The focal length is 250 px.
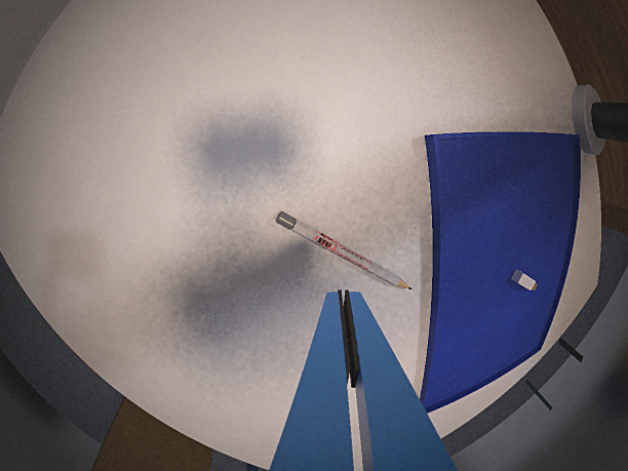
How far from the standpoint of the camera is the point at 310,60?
0.425 feet

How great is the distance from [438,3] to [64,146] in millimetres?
317

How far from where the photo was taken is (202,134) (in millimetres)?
137

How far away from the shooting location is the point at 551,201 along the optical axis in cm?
17.9

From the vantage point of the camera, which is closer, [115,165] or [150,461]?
[115,165]

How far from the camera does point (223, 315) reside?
0.579ft

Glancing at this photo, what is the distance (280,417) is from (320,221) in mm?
223

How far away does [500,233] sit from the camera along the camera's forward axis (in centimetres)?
18.0

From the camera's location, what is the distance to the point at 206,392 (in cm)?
20.4

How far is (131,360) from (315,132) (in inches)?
10.56

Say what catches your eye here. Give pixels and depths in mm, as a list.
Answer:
- tray (485, 245): 181 mm
- pencil (339, 249): 162 mm
- plug (523, 280): 188 mm

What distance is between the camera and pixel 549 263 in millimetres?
204

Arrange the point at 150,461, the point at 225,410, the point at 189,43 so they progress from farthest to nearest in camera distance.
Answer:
1. the point at 150,461
2. the point at 225,410
3. the point at 189,43

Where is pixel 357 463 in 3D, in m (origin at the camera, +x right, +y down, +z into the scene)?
(0.073, 0.387, 0.297)

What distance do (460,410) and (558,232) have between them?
0.299m

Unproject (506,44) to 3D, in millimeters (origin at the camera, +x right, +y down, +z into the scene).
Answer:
(172, -171, 130)

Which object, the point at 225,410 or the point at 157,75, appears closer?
the point at 157,75

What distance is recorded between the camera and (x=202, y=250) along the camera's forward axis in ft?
0.524
